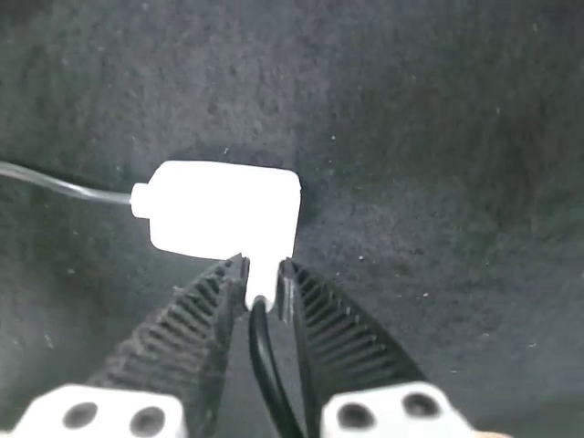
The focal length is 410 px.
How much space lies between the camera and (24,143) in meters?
0.141

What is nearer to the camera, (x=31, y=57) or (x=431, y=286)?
(x=31, y=57)

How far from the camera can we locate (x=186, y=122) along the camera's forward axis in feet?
0.444

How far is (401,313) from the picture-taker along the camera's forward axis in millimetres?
174

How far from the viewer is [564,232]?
0.151 m

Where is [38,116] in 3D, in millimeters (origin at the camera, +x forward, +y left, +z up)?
(136, 81, 32)

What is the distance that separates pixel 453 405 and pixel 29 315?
7.89 inches

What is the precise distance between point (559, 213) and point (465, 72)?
0.213ft

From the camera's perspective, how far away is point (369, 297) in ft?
0.558

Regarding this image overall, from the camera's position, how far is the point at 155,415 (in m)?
0.076

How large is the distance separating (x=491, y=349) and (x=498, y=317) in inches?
0.74

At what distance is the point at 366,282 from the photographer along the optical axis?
16.6 centimetres

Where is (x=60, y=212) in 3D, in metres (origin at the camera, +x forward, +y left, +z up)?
(0.154, 0.084, 0.000)

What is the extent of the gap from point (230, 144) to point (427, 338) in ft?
0.390

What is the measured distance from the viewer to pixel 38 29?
0.122m

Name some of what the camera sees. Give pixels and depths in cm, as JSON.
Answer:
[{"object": "plug", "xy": [262, 282], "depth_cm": 12.8}, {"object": "outlet socket", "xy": [224, 208], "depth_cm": 14.1}]

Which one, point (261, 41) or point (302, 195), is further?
point (302, 195)

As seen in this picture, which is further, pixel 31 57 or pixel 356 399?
pixel 31 57
